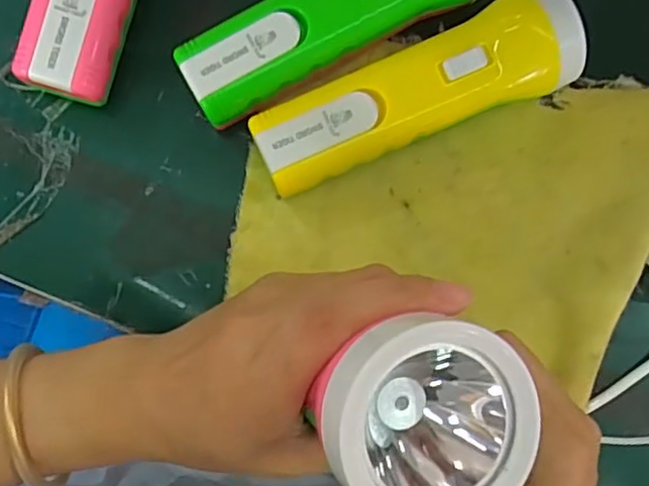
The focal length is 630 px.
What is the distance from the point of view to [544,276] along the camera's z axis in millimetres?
321

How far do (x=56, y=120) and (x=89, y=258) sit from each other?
7.3 centimetres

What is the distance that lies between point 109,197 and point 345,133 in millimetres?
125

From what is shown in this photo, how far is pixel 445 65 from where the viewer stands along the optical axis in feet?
0.972

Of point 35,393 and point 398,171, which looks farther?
point 398,171

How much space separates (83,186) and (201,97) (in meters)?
0.079

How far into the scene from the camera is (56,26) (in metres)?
0.291

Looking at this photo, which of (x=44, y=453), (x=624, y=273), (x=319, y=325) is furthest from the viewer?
(x=624, y=273)

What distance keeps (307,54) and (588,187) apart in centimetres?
15.6

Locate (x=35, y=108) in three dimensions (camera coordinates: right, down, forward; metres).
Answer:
(-0.147, -0.069, 0.320)

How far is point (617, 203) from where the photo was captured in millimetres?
312

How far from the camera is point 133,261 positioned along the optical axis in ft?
1.042

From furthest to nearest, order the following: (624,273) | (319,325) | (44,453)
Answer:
(624,273) → (44,453) → (319,325)

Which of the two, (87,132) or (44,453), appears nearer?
(44,453)

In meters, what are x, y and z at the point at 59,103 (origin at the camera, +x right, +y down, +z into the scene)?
(-0.137, -0.072, 0.323)

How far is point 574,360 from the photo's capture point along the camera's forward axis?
31.1 centimetres

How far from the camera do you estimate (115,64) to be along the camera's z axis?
1.027 feet

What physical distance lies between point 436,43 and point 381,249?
10.4 centimetres

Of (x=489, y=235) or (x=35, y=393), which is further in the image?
(x=489, y=235)

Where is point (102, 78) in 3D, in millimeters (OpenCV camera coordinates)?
(-107, -79, 302)

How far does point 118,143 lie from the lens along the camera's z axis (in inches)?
12.73

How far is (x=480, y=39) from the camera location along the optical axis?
0.298 meters

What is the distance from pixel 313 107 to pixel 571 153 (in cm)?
13.9
